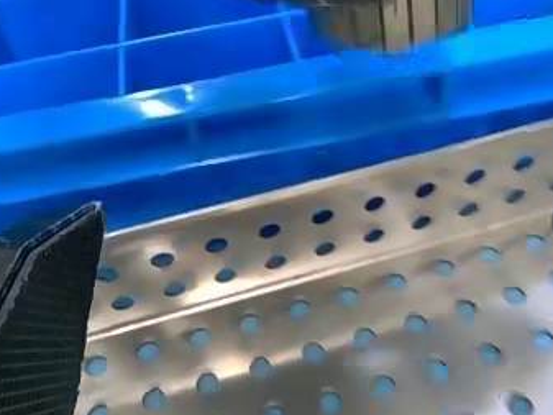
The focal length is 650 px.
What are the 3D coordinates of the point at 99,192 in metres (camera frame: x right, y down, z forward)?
(-0.050, -0.004, 0.180)

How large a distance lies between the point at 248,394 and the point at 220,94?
80 mm

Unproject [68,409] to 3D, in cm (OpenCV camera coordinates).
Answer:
(-2.7, 2.6, 8.4)

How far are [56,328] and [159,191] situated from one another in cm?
10.7

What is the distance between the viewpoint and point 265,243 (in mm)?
181

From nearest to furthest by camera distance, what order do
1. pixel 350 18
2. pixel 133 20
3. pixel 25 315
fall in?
pixel 25 315 → pixel 350 18 → pixel 133 20

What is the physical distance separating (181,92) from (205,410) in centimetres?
8.4

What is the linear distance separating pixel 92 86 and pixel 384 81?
10.8 cm

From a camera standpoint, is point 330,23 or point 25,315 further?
point 330,23

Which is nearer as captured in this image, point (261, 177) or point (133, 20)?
point (261, 177)

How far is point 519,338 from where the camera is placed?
180 mm

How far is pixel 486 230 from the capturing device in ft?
0.66

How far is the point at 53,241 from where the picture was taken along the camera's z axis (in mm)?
81

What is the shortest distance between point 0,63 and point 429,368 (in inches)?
7.50

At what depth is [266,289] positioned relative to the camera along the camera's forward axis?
0.20 meters

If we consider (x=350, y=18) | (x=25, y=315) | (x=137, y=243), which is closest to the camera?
(x=25, y=315)

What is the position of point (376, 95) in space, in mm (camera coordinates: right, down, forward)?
(27, -31, 176)

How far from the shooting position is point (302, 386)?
0.576 ft

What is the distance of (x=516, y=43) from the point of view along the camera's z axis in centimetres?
17.1

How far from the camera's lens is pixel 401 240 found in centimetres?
19.6

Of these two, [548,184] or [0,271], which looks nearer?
[0,271]

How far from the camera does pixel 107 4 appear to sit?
25.1 cm

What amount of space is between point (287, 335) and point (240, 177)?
0.153 feet
